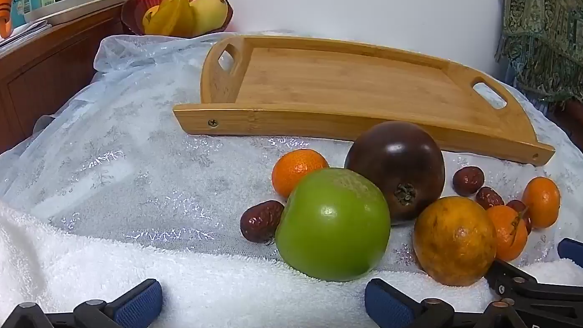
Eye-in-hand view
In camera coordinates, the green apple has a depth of 134 mm.
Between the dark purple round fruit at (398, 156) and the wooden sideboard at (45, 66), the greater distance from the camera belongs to the wooden sideboard.
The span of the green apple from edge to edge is 53 mm.
